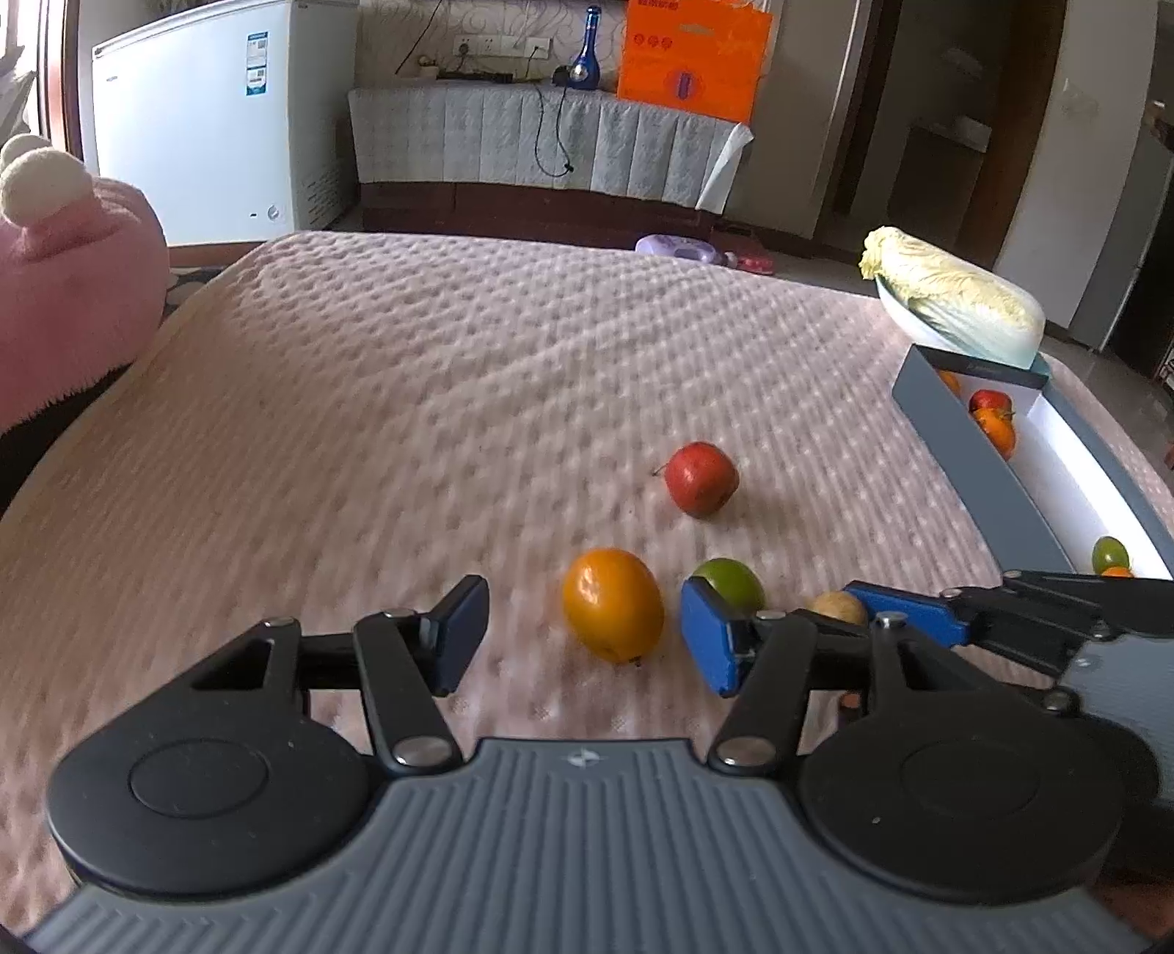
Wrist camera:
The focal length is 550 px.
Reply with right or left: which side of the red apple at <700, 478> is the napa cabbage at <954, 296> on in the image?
right

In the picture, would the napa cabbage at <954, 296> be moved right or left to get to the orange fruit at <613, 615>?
left

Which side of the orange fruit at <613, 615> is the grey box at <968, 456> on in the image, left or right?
right

